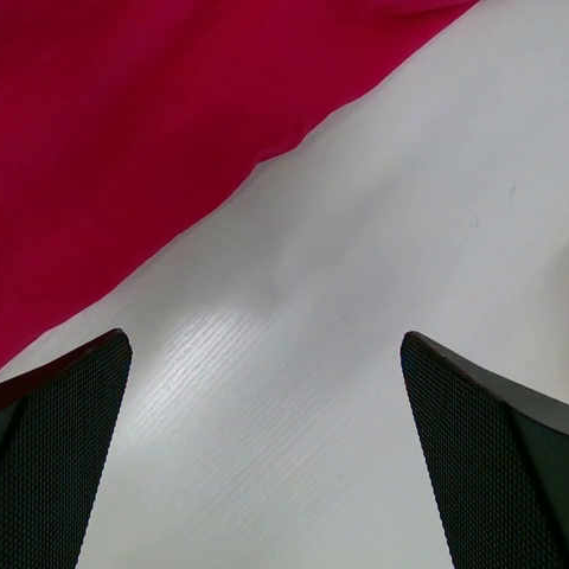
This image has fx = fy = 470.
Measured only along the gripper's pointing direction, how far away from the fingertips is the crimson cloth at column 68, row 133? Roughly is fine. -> Around 0.09 m to go.
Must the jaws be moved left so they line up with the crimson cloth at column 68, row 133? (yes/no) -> yes
